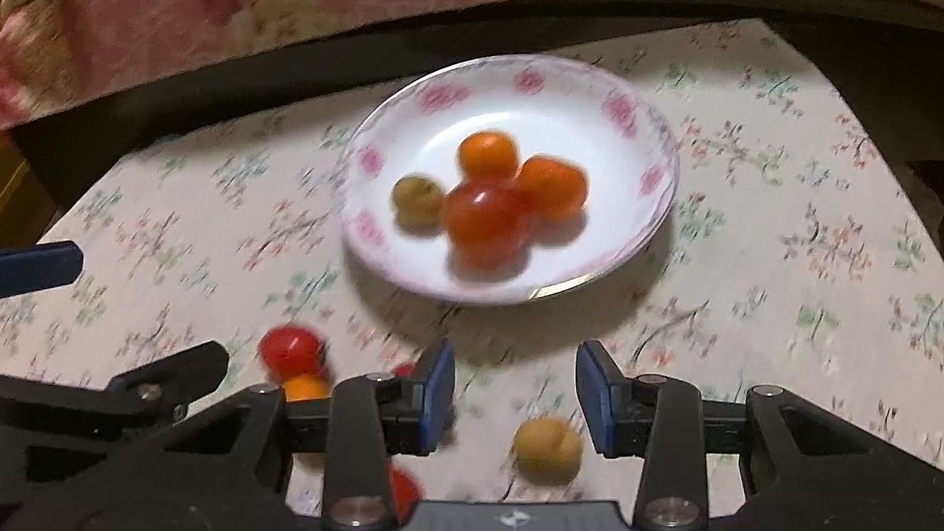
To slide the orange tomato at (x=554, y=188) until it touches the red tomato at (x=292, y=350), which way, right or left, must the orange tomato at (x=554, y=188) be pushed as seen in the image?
left
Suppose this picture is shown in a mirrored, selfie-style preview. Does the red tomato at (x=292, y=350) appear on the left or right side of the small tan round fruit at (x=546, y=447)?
right
